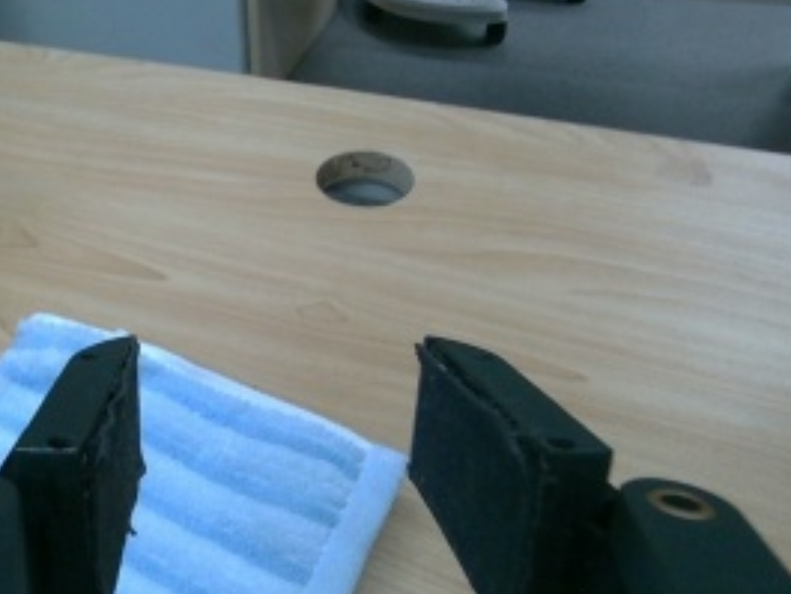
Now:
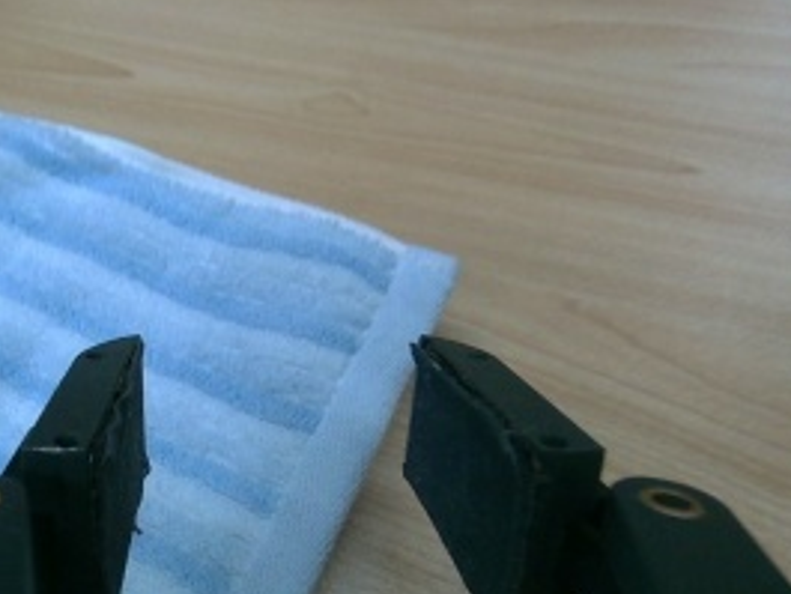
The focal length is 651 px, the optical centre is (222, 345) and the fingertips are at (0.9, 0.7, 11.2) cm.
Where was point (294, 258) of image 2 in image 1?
[292, 451]
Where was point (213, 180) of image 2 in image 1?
[233, 385]
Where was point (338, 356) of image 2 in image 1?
[323, 529]
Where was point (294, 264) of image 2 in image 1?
[292, 455]
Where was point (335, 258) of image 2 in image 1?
[321, 454]
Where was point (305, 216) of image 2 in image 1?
[301, 418]
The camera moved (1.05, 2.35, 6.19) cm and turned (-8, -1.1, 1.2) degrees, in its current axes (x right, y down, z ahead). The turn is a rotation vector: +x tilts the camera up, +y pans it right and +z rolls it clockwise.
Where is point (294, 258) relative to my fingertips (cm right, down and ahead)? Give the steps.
Same point in image 1: (292, 451)
Lens distortion: small
With the camera's turn undone = (292, 451) rotated by (8, 1.1, -1.2) degrees = (305, 358)
Disparity in y = 358 − 258 = 100 px
Pixels from centre = 358 − 345 = 13 px
Depth = (focal length × move down − pixels from centre × move ahead) ÷ disparity = (651 × 2.35 − 13 × 6.19) ÷ 100 = (1529.85 − 80.47) ÷ 100 = 1449.38 ÷ 100 = 14.5 cm
Right of the camera = (x − centre x) × depth ÷ focal length = (294 − 222) × 14.5 ÷ 651 = 1.6 cm
Down from the camera = (y − centre y) × depth ÷ focal length = (258 − 345) × 14.5 ÷ 651 = -1.9 cm
From the fingertips = (right, down, depth) − fingertips = (1.6, -1.9, 14.5) − (0.9, 0.7, 11.2) = (0.7, -2.6, 3.3) cm
Between the fingers? no
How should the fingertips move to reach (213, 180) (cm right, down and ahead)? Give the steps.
Same point in image 1: (233, 385)
Lens distortion: small
With the camera's turn undone = (233, 385) rotated by (8, 1.1, -1.2) degrees = (245, 294)
Disparity in y = 294 − 180 = 114 px
Pixels from centre = 294 − 345 = -51 px
Depth = (focal length × move down − pixels from centre × move ahead) ÷ disparity = (651 × 2.35 − (-51) × 6.19) ÷ 114 = (1529.85 − (-315.69)) ÷ 114 = 1845.54 ÷ 114 = 16.2 cm
Right of the camera = (x − centre x) × depth ÷ focal length = (213 − 222) × 16.2 ÷ 651 = -0.2 cm
Down from the camera = (y − centre y) × depth ÷ focal length = (180 − 345) × 16.2 ÷ 651 = -4.1 cm
From the fingertips = (right, down, depth) − fingertips = (-0.2, -4.1, 16.2) − (0.9, 0.7, 11.2) = (-1.1, -4.8, 5.0) cm
Between the fingers? no
